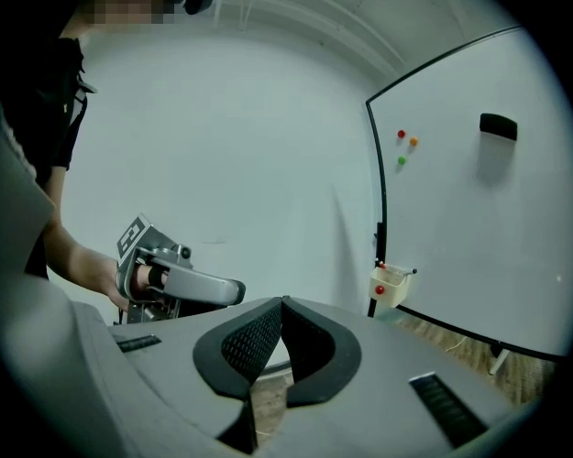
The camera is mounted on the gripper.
So which is further, the small cream holder box located at [390, 287] or the spot at [358, 182]?
the spot at [358, 182]
Is it more than 30 cm from the camera to the spot at [212, 125]? True or false?
true
depth of the whiteboard marker located at [405, 270]
39.5 cm
